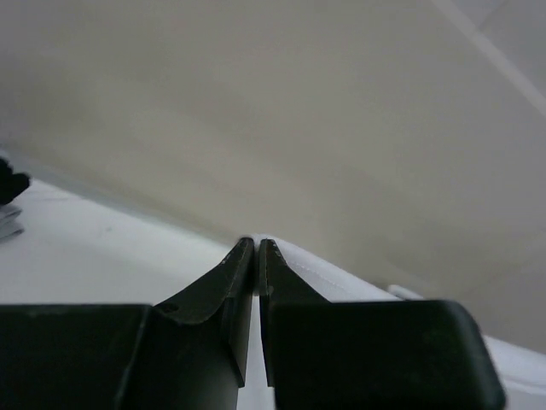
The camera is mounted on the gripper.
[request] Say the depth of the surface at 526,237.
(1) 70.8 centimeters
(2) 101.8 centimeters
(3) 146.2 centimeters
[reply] 1
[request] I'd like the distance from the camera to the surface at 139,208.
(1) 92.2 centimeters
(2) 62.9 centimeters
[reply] 2
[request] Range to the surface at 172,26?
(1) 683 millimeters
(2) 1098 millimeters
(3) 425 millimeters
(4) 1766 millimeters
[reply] 3
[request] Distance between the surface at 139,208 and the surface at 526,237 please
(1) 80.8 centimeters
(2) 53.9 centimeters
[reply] 1
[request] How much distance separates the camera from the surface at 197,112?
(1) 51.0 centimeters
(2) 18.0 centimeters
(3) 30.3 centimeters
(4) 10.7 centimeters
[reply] 1
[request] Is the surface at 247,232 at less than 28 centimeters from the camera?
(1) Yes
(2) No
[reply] 2
